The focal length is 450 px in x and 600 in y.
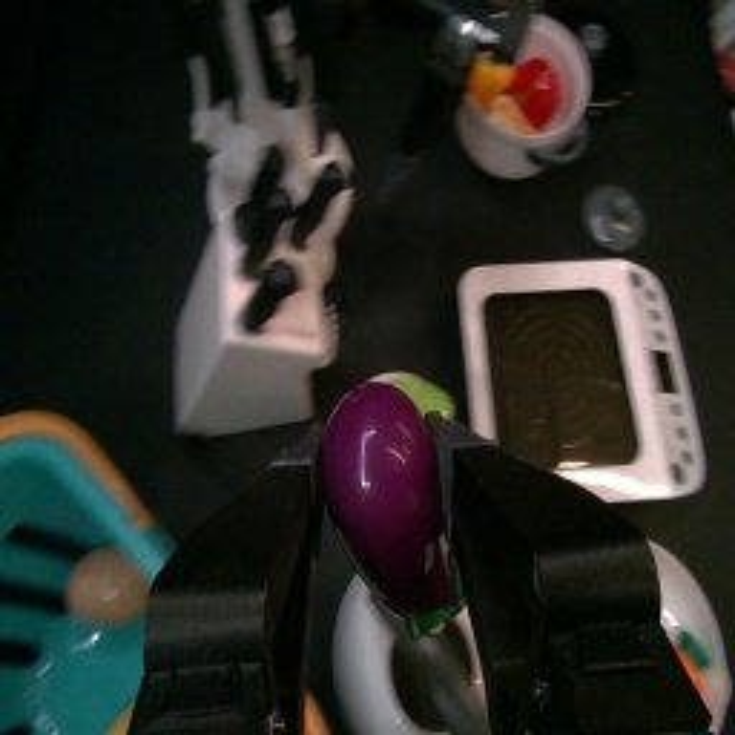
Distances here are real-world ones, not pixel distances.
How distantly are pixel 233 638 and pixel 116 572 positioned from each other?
0.961 ft

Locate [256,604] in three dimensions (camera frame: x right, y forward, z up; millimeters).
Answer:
(-18, 70, -27)

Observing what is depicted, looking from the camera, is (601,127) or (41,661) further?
(601,127)

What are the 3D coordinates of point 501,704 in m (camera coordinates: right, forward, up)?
(0.029, 0.099, -0.055)

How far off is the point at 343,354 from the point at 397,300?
0.060 meters

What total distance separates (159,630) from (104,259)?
416mm

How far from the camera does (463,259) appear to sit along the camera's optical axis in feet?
1.323

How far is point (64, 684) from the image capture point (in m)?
0.327

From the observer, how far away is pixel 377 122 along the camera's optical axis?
0.443m

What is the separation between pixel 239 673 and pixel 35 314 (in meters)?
0.434

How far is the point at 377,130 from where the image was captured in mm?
440

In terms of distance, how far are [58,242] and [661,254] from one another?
55.9cm

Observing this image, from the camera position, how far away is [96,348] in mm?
390

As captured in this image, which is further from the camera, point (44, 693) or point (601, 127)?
point (601, 127)

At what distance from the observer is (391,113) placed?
0.446 metres

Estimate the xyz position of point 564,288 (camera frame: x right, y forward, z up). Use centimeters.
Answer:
(16.7, 38.5, 5.3)

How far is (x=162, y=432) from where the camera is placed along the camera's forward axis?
37.2 centimetres

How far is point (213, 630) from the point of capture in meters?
0.069

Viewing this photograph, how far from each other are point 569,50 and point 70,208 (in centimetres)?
48.1

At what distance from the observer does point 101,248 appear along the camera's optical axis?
0.414 meters
